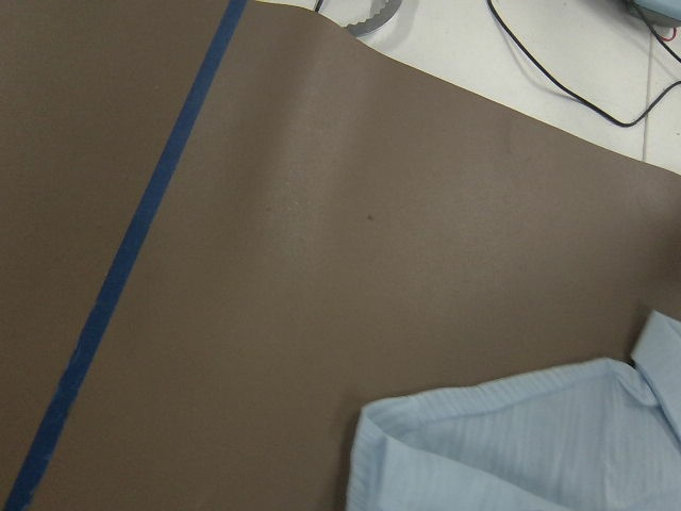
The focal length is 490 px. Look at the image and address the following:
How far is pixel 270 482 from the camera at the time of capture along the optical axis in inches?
9.64

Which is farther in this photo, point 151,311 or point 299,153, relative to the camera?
point 299,153

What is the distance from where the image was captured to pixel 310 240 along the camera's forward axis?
0.285m

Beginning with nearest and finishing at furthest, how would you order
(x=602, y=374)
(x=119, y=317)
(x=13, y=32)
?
(x=119, y=317)
(x=13, y=32)
(x=602, y=374)

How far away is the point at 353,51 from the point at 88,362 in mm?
245

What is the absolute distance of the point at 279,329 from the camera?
26.7cm

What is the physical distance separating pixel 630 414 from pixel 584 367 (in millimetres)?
41

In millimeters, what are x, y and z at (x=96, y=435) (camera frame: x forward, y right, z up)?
(232, -115, -84)

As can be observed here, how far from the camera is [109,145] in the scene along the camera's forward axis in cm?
27.1

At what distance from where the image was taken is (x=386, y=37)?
46.7 centimetres

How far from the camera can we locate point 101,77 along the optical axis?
280 mm

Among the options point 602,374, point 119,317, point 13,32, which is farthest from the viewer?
point 602,374

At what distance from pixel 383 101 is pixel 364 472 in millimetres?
224

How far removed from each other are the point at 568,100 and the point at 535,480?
0.384 metres

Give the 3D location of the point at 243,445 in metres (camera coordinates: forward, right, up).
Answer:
(0.247, -0.049, -0.093)

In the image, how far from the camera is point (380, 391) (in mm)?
271

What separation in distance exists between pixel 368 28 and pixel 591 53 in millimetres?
255

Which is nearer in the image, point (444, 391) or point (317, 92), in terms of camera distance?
point (444, 391)

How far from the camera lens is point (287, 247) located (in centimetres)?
28.0

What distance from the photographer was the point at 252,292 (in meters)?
0.269

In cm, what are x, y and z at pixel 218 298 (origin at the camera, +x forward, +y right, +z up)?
(26.3, -6.5, -2.1)

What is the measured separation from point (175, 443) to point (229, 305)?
0.072 m

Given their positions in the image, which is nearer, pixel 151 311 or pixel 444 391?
pixel 151 311
